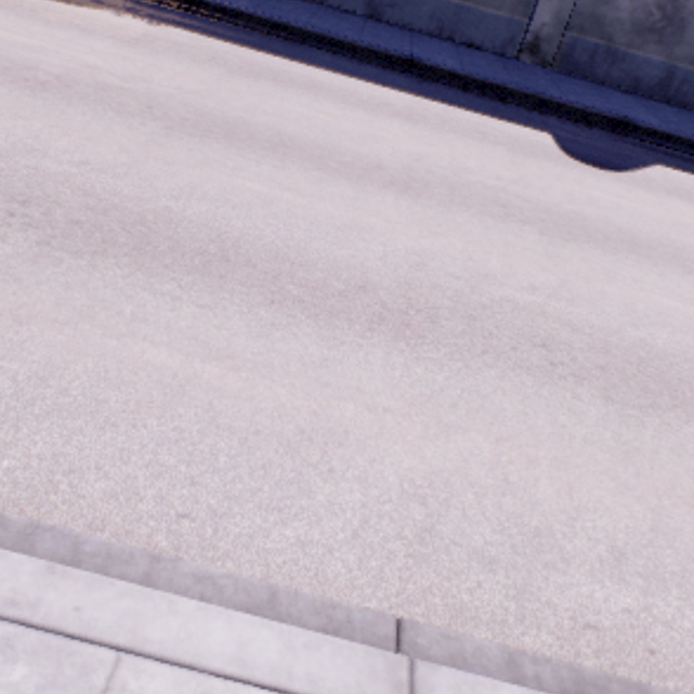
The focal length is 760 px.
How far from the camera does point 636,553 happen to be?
16.5 ft

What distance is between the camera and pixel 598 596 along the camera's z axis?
15.1 feet

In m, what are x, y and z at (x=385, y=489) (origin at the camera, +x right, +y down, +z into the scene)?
(0.24, 0.90, 4.88)

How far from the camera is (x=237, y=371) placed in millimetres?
5501

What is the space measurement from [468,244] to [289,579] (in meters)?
5.63

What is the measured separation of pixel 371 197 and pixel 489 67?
10.9 meters

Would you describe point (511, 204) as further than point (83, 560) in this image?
Yes

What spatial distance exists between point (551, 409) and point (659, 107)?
54.6ft

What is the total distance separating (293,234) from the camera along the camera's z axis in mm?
7769

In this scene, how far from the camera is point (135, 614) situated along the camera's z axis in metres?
3.30

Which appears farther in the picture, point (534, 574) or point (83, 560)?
point (534, 574)

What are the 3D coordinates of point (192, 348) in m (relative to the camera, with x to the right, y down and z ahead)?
(-1.16, 0.00, 5.59)

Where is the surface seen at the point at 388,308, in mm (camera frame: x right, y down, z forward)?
(372, -373, 6967)

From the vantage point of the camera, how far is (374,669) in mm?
3418

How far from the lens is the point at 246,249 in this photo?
7207mm

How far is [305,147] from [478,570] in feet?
23.6

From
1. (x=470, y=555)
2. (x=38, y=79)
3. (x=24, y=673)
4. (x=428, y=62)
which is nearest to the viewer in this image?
(x=24, y=673)

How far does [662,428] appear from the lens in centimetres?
647

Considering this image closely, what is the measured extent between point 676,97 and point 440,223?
1538 cm

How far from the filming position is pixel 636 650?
171 inches

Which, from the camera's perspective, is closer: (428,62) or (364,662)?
(364,662)

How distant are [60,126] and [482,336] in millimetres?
5446

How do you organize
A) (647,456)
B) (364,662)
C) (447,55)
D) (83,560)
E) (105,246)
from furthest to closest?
(447,55)
(105,246)
(647,456)
(83,560)
(364,662)
